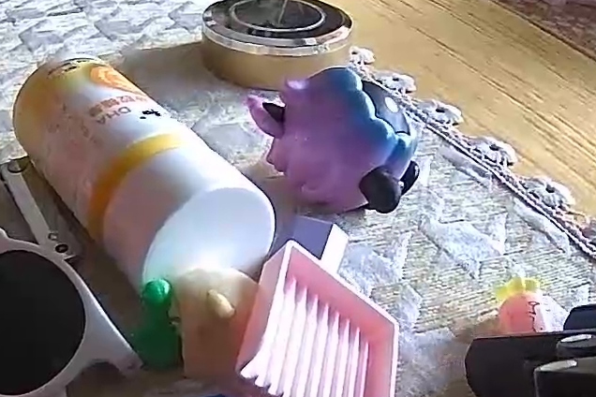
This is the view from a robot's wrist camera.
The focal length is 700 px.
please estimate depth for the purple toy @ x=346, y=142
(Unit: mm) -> Looks like 221 mm.
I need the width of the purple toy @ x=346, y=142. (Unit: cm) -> About 5.0 cm, judging by the image.
